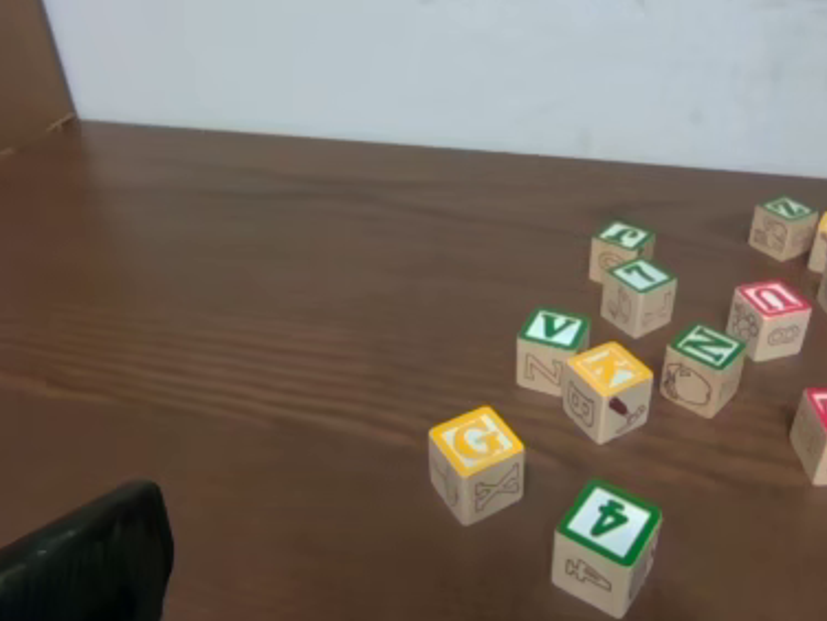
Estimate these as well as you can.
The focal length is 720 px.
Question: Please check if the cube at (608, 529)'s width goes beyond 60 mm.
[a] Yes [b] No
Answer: b

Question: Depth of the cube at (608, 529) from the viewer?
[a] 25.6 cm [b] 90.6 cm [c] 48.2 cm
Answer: a

